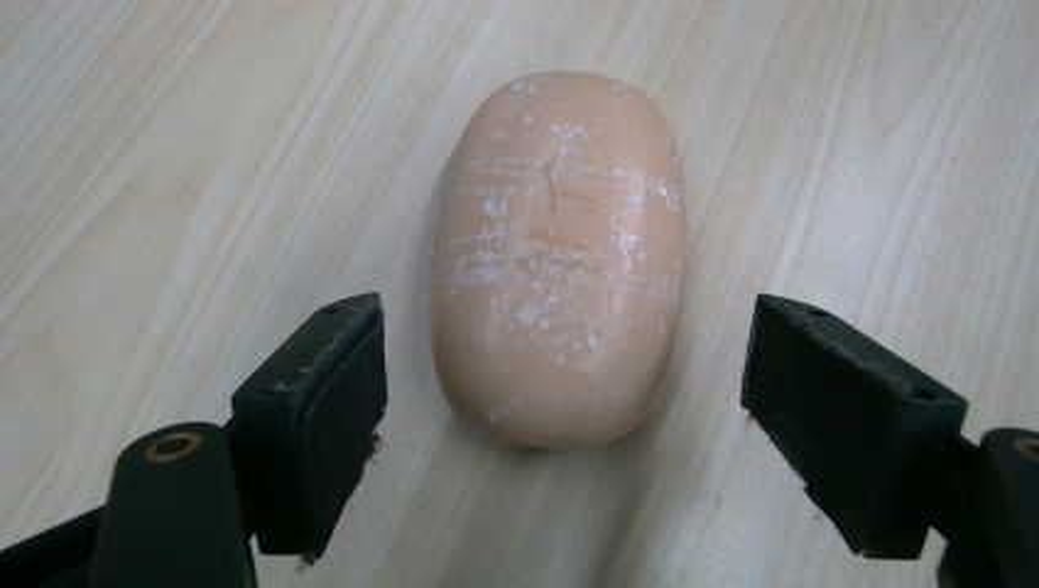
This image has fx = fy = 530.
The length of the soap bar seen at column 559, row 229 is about 8.9 cm.
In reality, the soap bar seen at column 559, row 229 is 5.6 cm wide.
